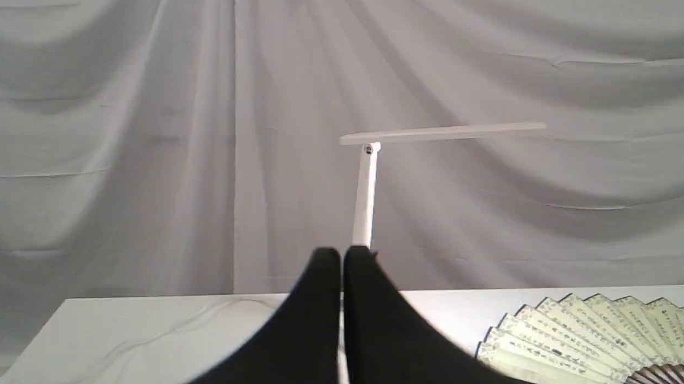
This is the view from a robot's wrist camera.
Which has more distance from the camera: point (x=469, y=313) or point (x=212, y=112)? point (x=212, y=112)
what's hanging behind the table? a pale grey fabric curtain
distance camera point (x=214, y=242)
Give it in meters. 1.7 m
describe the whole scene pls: A white table stands in front of a wrinkled grey curtain. A white desk lamp with a long flat head is near the middle, and an open folding fan with dark writing is at the right. Two dark gripper fingers reach up from the bottom of the frame, and a pale cord runs over the left part of the table.
From where this photo was taken, how far away is the lamp at pixel (x=367, y=192), in meters? 0.8 m
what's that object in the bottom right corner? It's an open folding fan, pale cream-green with dark writing on it.
